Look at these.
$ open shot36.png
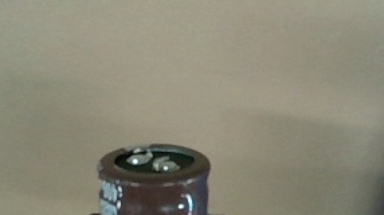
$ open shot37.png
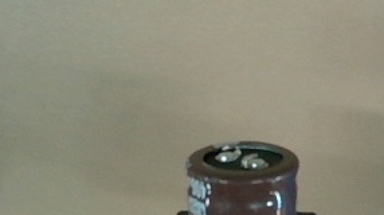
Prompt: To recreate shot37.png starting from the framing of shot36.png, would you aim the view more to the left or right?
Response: Left.

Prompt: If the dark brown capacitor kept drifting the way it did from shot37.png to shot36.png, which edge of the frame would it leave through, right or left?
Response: Left.

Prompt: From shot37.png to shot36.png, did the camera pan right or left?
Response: Right.

